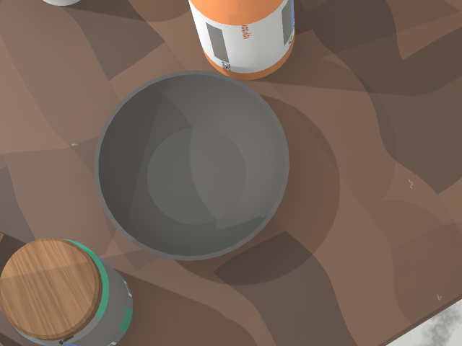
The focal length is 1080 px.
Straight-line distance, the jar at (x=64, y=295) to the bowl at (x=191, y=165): 16.2cm.
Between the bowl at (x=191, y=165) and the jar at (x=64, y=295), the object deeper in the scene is the bowl.
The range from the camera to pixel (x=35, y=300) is 62.0cm.
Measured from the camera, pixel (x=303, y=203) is 73.7cm away.
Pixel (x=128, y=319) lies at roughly 71.3cm from the camera.
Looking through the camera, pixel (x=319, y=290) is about 72.2cm away.
